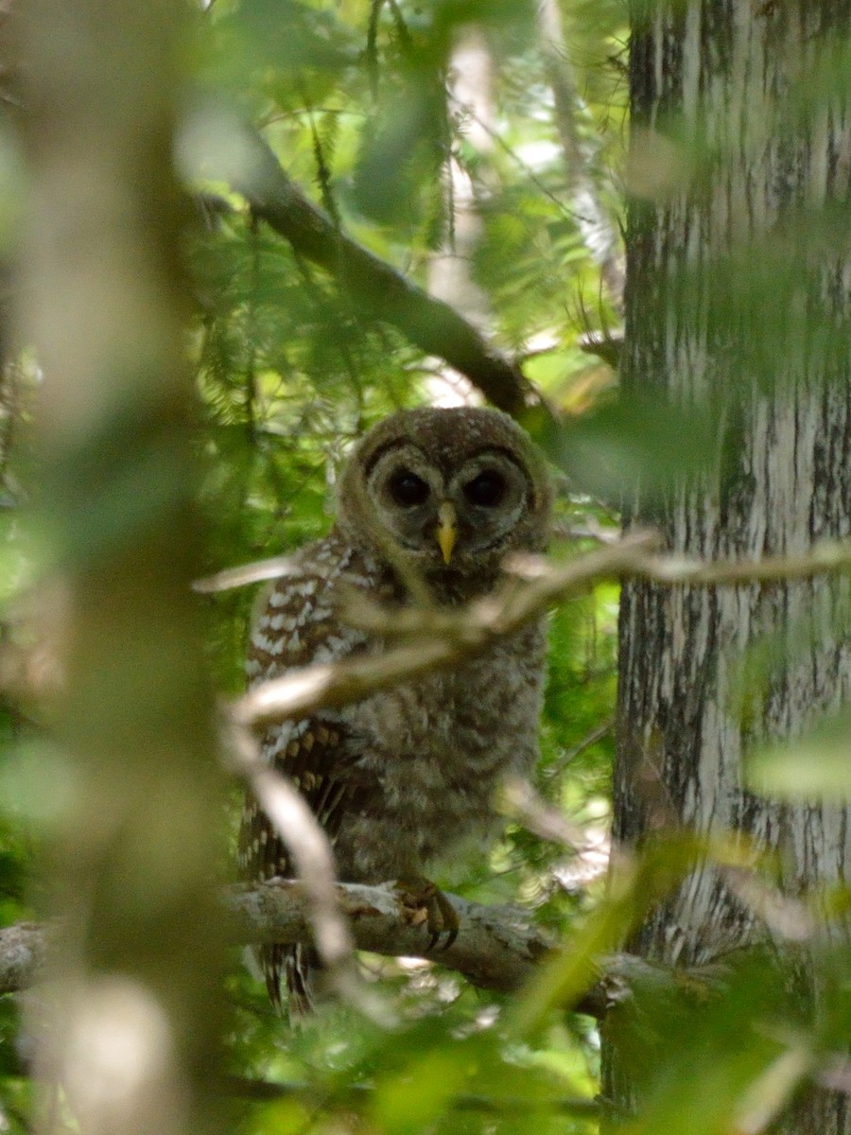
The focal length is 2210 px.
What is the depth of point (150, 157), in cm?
67.9
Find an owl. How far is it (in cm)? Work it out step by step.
Location: (430, 721)
Endpoints: (303, 1006), (461, 408)
Size in pixels = √((461 - 303)² + (1006 - 408)²) = 619 px
Real size ≈ 40.0 cm
Distance = focal length · real size / size in pixels = 2210 · 40.0 / 619 = 142.8 cm
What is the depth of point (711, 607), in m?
1.169
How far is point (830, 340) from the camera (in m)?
0.677
